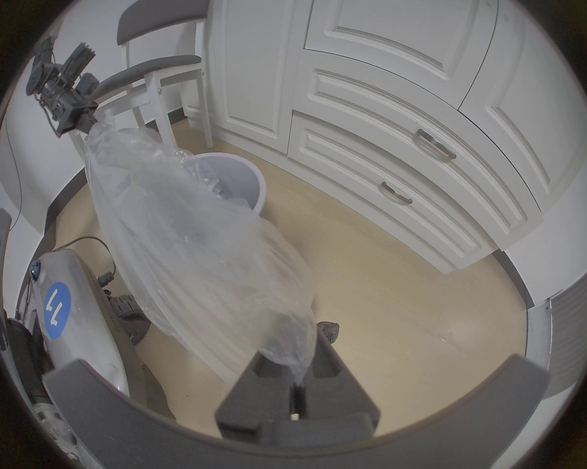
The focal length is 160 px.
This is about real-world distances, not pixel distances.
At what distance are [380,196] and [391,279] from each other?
26.9 centimetres

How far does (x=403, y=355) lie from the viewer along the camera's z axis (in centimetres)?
33.1

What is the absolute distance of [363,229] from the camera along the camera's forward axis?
0.544m

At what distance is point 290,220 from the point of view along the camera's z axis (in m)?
0.517

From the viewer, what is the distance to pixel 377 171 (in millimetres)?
416

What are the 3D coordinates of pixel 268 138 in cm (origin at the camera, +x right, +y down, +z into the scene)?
(-9.4, -37.3, 55.4)

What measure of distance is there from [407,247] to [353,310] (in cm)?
35.3

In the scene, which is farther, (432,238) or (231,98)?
(231,98)

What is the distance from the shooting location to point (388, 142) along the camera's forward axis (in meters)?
0.327

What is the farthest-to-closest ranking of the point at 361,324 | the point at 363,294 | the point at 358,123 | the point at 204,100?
the point at 204,100
the point at 363,294
the point at 361,324
the point at 358,123

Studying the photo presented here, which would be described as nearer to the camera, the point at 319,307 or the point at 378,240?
the point at 319,307

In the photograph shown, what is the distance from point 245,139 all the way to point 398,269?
81.1 centimetres

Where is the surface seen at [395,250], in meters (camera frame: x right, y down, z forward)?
(0.372, 0.055, 0.517)

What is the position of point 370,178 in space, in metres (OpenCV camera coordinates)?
(0.237, -0.173, 0.442)

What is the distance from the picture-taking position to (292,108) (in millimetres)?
405

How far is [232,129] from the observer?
0.616 m

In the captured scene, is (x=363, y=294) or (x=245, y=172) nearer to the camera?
(x=245, y=172)

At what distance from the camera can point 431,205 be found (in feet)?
1.206

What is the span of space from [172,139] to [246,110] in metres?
0.331

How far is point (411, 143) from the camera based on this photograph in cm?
29.3

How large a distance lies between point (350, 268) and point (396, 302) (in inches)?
7.27

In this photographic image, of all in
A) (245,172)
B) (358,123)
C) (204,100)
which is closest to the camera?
(245,172)

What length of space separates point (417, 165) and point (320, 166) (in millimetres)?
307
